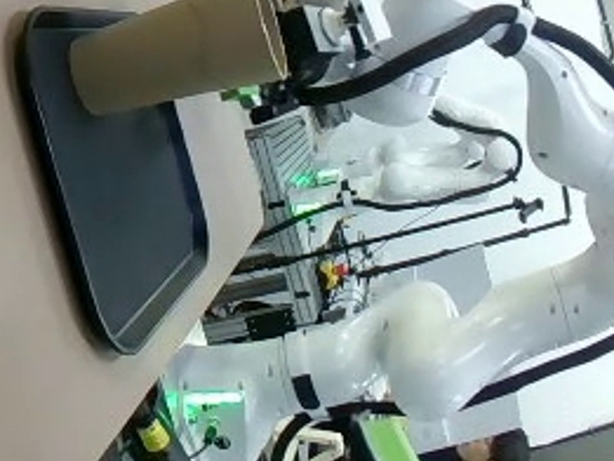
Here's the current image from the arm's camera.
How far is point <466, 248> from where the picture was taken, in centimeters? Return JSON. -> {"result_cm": 288.4}
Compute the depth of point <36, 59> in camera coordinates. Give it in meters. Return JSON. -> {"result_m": 0.549}
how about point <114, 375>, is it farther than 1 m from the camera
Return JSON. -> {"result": false}
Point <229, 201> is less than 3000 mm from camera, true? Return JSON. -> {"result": true}
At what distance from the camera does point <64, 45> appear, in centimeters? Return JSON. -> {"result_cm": 62.3}
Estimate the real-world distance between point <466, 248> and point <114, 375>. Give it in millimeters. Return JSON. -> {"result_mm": 2377}
